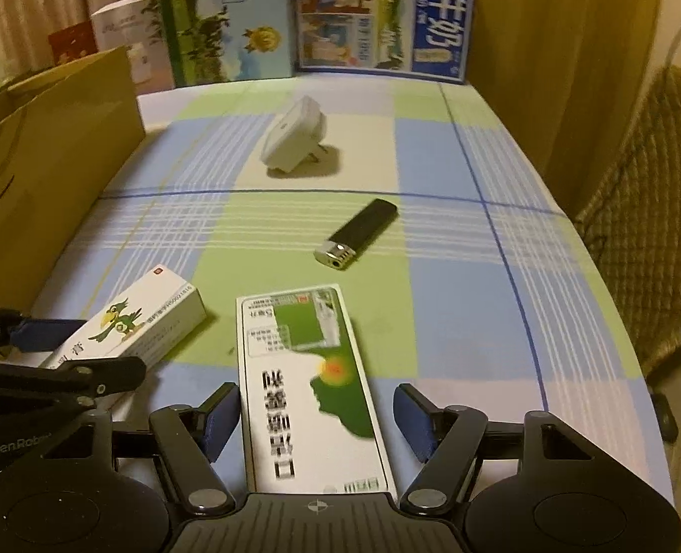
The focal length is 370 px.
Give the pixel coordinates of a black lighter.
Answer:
(358, 234)

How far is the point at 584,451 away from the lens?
6.3 cm

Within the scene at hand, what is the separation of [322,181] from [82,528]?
0.312m

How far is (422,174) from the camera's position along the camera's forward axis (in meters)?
0.336

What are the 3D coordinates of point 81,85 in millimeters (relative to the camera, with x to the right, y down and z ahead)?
(-236, -184, 253)

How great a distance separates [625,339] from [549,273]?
79 mm

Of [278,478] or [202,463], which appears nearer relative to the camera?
[202,463]

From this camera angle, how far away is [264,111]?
17.38 inches

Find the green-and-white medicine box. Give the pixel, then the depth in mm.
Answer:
(312, 384), 130 mm

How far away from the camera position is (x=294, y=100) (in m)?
0.466

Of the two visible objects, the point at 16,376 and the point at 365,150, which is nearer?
the point at 16,376

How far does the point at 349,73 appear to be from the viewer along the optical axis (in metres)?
0.559

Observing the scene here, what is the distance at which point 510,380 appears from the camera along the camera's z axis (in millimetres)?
191

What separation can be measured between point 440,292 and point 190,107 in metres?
0.442

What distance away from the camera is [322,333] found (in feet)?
0.484

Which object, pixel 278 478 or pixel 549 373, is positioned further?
pixel 549 373

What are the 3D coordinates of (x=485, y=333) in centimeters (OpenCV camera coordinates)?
(8.8, 3.4, 21.4)

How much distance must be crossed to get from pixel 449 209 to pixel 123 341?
0.847 ft

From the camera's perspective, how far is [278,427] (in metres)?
0.118
